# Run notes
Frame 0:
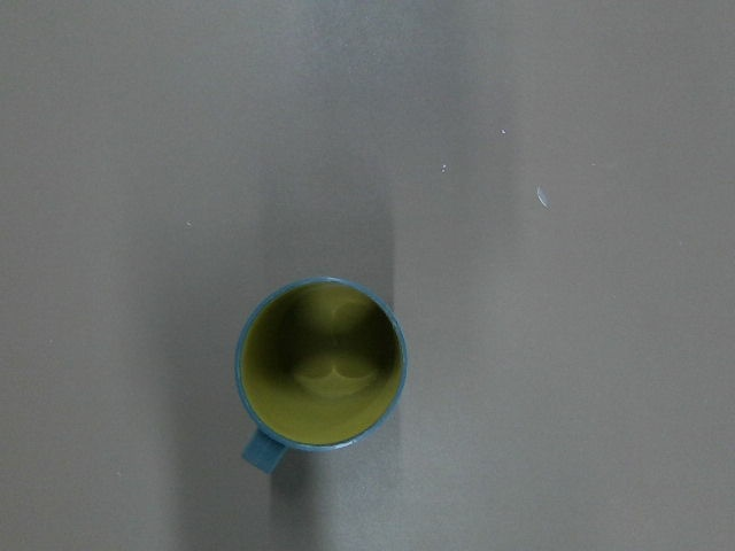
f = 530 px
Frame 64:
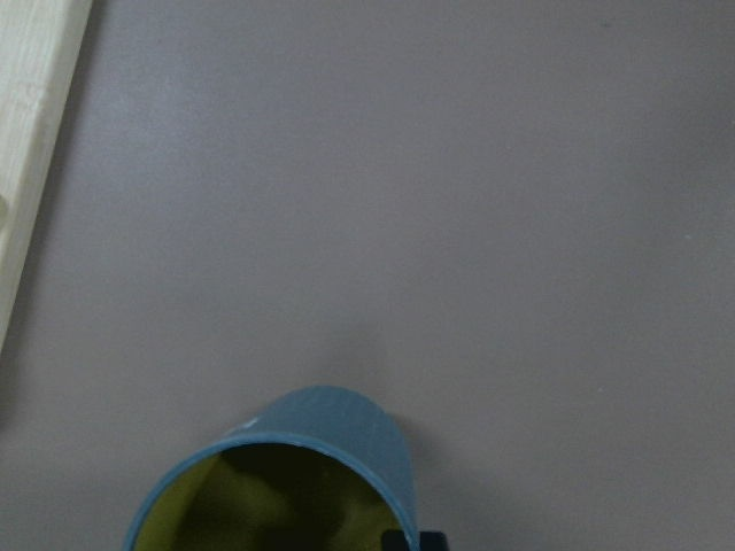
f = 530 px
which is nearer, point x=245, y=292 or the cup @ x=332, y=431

cup @ x=332, y=431

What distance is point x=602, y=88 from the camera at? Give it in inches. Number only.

10.5

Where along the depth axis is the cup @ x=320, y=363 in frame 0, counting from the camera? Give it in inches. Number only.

13.6

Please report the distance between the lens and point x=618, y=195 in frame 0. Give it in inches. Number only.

13.8

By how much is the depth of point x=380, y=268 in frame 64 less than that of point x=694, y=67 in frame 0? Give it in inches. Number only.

3.3

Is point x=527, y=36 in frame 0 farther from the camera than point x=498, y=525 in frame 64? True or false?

True.

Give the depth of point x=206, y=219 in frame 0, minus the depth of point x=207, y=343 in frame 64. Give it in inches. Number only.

3.2

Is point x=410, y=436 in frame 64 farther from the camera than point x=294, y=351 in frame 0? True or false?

False.

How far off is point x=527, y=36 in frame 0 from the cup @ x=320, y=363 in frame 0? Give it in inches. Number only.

10.1

